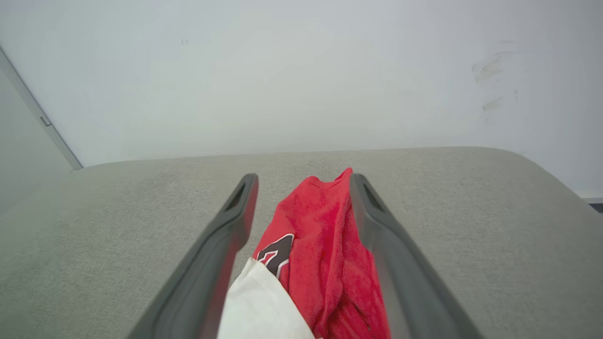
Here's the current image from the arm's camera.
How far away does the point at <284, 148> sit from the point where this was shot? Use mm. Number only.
711
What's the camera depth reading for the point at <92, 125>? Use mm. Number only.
788
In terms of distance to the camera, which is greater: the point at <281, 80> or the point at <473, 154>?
point at <281, 80>
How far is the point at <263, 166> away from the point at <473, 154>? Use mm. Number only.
399
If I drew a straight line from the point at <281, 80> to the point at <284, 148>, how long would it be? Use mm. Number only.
201
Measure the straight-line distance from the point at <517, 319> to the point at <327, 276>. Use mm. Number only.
174
